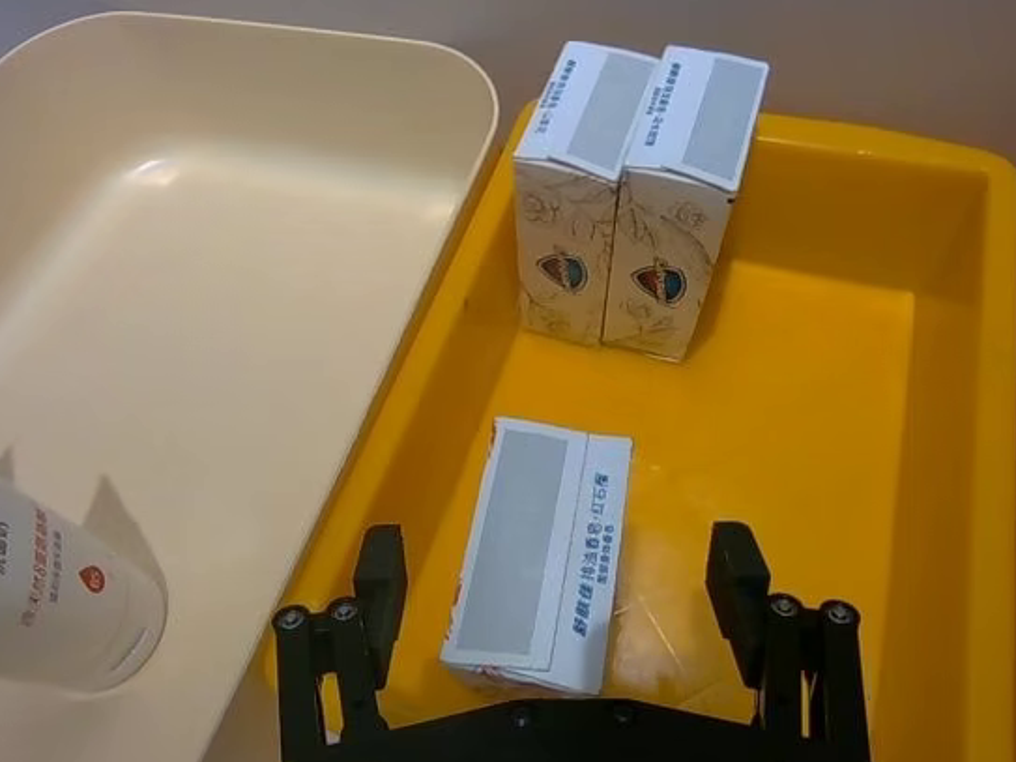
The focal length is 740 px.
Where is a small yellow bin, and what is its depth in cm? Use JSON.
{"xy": [885, 382], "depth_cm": 29.0}
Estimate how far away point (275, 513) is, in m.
0.293
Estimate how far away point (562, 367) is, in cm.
30.8
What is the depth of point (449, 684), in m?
0.250
